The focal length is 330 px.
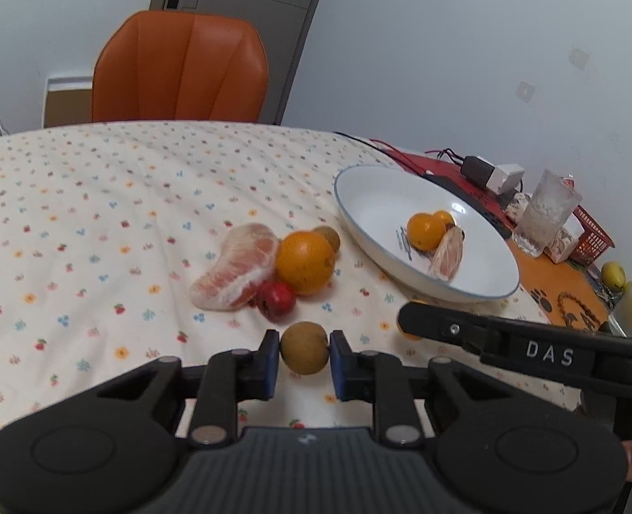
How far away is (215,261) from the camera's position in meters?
0.234

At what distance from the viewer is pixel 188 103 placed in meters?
0.817

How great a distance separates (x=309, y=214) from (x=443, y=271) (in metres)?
0.136

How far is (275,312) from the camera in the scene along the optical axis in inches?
7.88

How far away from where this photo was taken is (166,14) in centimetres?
67.5

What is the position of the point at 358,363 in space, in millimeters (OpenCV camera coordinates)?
(15, 37, 109)

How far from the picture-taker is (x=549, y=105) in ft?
2.139

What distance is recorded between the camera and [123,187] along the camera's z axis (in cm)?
26.2

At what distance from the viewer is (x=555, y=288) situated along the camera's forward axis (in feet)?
1.302

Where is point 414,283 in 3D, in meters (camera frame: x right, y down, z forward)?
(0.076, 0.020, 0.249)

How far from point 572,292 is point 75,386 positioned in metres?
0.603

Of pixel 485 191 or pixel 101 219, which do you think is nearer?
pixel 101 219

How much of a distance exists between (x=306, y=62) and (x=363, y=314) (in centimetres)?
180.2

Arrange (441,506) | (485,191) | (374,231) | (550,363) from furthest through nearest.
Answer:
(485,191) → (374,231) → (550,363) → (441,506)

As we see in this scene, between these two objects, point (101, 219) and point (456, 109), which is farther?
point (456, 109)

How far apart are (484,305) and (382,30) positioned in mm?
1301

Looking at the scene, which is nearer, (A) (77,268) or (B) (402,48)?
(A) (77,268)

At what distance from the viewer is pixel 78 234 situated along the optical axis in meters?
0.206

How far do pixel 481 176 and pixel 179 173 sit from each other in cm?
55.3

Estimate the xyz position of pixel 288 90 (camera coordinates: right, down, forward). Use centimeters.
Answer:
(-16.0, -100.7, 181.7)

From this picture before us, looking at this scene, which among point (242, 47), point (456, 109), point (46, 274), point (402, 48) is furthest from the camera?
point (402, 48)

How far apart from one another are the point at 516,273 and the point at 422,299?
11.3cm

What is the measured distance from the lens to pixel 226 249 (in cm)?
23.2
